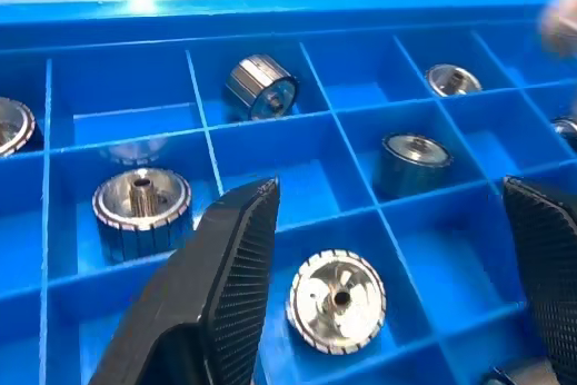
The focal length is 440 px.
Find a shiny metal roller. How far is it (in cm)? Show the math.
Pixel: (262, 86)
Endpoints: (233, 99), (291, 75)
Apparent size = √((291 - 233)² + (99 - 75)²) = 63 px
True size ≈ 2.9 cm
Depth = focal length · true size / apparent size = 440 · 2.9 / 63 = 20.3 cm
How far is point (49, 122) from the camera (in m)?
0.164
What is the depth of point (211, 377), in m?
0.063
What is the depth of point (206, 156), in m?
0.186
